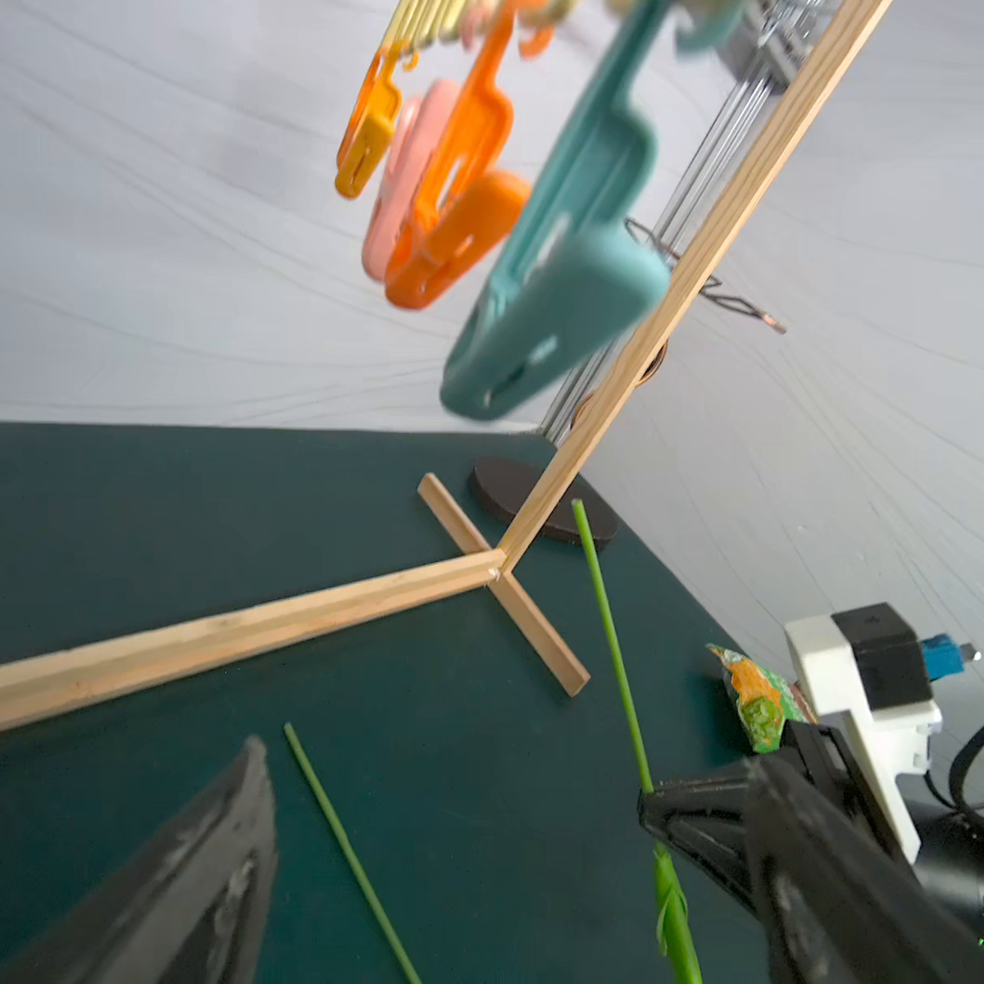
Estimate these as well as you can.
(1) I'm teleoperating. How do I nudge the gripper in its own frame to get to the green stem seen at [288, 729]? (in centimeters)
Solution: Using the gripper's own axes, the move from the fingertips to the green stem seen at [288, 729] is 14.5 centimeters to the left, 21.0 centimeters down and 18.7 centimeters forward.
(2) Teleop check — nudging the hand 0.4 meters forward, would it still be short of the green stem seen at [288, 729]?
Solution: No
